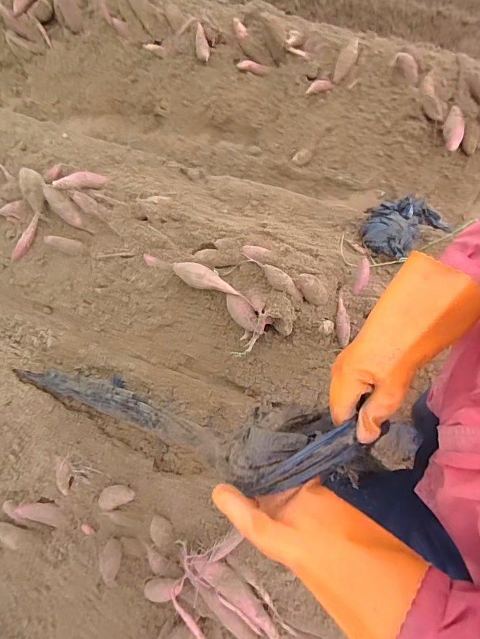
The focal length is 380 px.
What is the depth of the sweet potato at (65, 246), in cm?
137.0
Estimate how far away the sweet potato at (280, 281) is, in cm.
118.3
